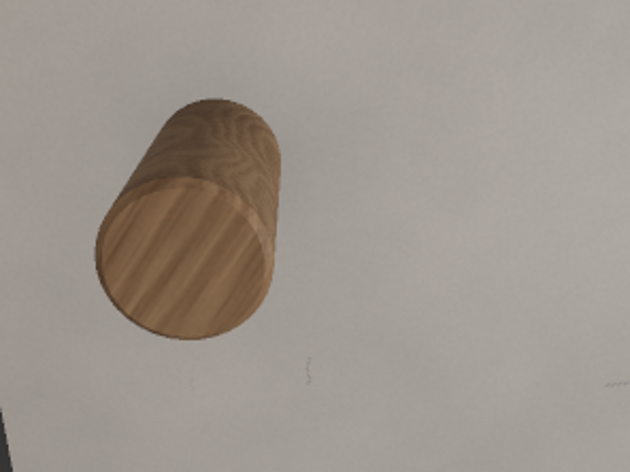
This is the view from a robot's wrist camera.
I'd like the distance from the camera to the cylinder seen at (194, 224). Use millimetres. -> Approximately 97 millimetres.
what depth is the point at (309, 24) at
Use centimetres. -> Roughly 13.4 centimetres.
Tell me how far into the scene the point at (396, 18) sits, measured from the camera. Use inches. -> Roughly 5.3 inches from the viewpoint.
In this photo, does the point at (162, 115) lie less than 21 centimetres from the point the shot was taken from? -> yes
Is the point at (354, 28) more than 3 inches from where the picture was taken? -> yes
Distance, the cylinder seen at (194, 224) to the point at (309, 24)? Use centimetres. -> 5.1 centimetres or so.
